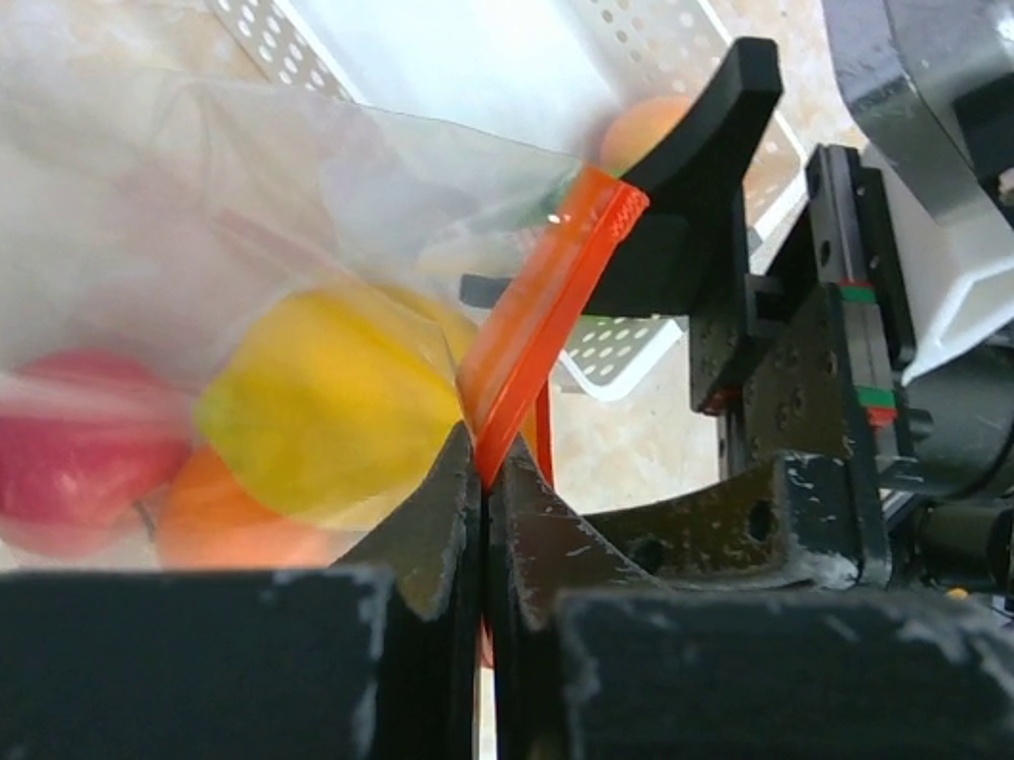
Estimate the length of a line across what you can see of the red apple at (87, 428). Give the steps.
Real span ≈ 8.9 cm
Edges: (1, 535), (138, 365)
Span in the image = √((138 − 1)² + (535 − 365)²) = 218 px
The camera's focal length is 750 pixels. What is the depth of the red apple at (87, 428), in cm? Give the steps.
Depth = focal length × real span ÷ span in the image = 750 × 8.9 ÷ 218 = 30.6 cm
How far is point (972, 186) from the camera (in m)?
0.117
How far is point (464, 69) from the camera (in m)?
0.436
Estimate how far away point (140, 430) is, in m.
0.312
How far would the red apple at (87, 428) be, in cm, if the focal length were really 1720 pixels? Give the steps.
Depth = focal length × real span ÷ span in the image = 1720 × 8.9 ÷ 218 = 70.2 cm
